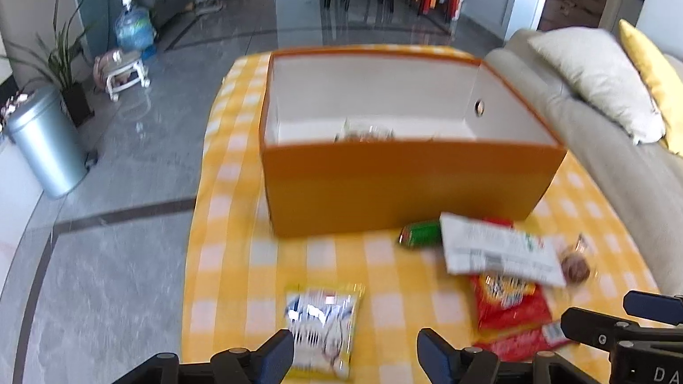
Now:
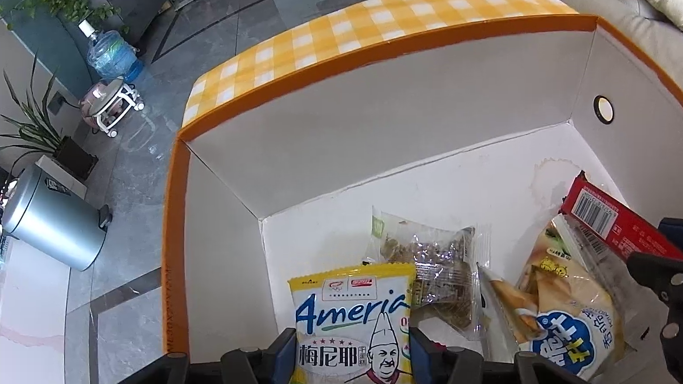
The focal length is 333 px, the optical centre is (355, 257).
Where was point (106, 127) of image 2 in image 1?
[112, 89]
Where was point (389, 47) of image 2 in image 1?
[376, 52]
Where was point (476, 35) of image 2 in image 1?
[414, 58]
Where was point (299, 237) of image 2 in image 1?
[301, 134]
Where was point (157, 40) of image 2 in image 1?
[172, 35]
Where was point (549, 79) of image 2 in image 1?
[449, 90]
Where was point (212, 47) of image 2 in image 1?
[222, 56]
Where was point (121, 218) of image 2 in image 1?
[106, 164]
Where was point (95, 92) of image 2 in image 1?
[114, 55]
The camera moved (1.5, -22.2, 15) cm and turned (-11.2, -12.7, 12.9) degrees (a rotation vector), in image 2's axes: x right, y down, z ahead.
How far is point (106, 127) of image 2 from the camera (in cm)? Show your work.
Match in image 1: (112, 89)
Lens distortion: too large to triangulate
Depth ≈ 118.4 cm
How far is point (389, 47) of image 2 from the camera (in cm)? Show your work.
Match in image 1: (376, 52)
Lens distortion: too large to triangulate
Depth ≈ 15.2 cm
